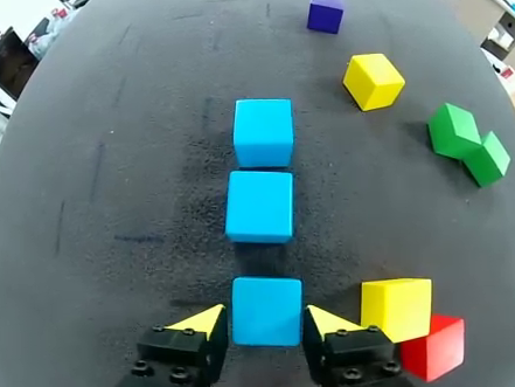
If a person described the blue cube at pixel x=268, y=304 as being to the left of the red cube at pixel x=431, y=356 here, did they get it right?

yes

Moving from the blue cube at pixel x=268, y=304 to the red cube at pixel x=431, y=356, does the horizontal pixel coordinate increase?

yes

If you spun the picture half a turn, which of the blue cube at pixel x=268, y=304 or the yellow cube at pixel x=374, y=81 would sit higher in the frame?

the blue cube

